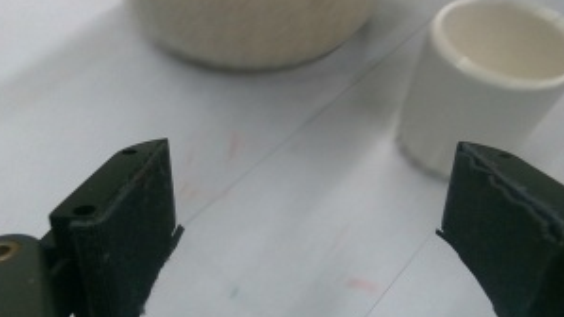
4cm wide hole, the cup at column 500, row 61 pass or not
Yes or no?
No.
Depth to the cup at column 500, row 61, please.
About 20.5cm.
